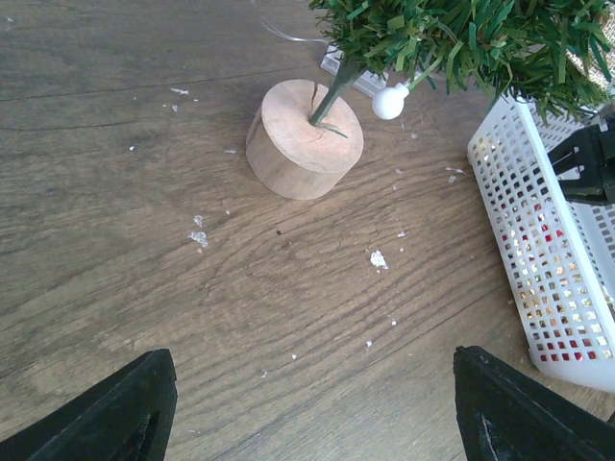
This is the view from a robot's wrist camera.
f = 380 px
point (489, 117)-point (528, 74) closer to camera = point (528, 74)
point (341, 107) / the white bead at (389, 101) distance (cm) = 16.0
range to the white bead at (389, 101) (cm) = 18.2
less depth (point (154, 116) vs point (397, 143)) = point (154, 116)
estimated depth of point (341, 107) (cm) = 33.4
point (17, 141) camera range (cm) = 26.2
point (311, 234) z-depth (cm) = 33.3
